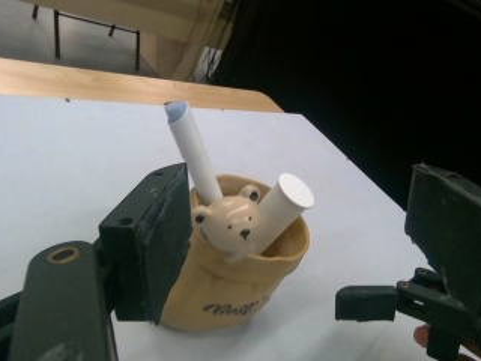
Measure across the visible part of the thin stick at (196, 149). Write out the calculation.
Physical span ~ 1.3 cm
Opposite edges: (182, 155), (205, 146)
Span in the image = sqrt((205 - 182)**2 + (155 - 146)**2) = 25 px
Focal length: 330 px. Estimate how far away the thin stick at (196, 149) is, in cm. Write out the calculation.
Distance = focal length * physical span / span in the image = 330 * 1.3 / 25 = 17.2 cm
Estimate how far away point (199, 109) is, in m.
0.43
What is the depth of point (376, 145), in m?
1.20
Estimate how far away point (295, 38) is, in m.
1.33
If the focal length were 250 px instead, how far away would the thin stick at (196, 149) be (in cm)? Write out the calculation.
Distance = focal length * physical span / span in the image = 250 * 1.3 / 25 = 13.0 cm
